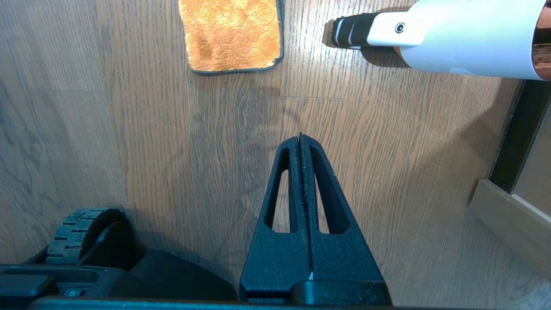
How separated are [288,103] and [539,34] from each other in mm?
294

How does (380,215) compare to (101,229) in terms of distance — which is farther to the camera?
(380,215)

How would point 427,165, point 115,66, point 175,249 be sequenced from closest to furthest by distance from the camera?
point 115,66
point 427,165
point 175,249

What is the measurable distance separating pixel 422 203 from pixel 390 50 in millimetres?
278

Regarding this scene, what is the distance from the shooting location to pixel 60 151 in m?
0.48

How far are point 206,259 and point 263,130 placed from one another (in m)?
0.29

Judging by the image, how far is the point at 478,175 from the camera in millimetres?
475

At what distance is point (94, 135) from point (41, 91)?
10.1 centimetres

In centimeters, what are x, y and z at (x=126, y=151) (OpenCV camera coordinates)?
(-25.2, -0.7, 47.1)

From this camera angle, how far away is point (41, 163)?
48.7cm

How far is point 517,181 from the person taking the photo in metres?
0.39

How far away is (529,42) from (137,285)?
1.537ft

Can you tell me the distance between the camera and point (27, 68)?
0.43m

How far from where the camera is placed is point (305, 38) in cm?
39.5

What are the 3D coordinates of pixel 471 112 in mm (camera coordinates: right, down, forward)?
(317, -69, 431)

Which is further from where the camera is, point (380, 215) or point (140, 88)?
point (380, 215)

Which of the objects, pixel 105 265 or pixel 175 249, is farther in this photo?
pixel 175 249

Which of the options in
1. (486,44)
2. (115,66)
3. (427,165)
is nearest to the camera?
(486,44)

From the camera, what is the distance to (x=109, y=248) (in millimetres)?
447

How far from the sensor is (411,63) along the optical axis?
298 mm

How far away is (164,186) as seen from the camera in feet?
1.61

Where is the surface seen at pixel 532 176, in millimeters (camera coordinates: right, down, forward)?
(361, 29, 371)

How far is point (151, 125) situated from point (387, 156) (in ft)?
1.29
